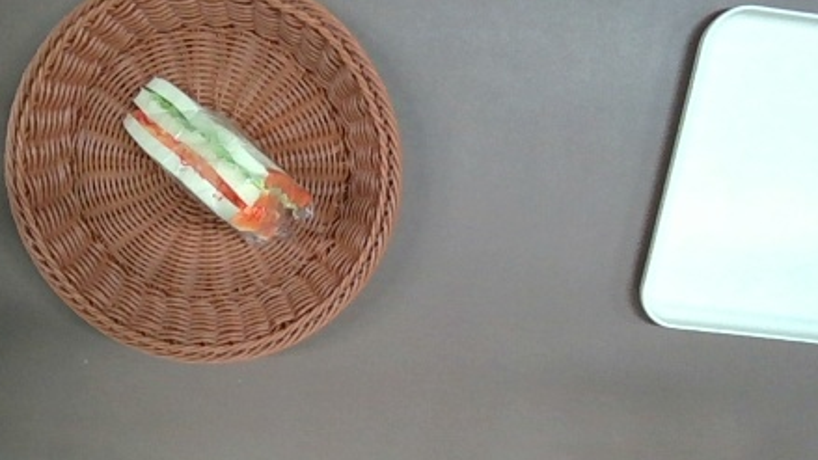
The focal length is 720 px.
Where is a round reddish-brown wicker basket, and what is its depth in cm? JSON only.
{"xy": [94, 259], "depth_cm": 58.0}
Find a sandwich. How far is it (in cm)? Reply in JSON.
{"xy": [215, 161], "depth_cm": 50.8}
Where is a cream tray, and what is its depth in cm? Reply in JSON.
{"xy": [783, 175], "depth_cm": 60.4}
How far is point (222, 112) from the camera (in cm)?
56.1
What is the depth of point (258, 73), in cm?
56.8
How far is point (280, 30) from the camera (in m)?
0.550
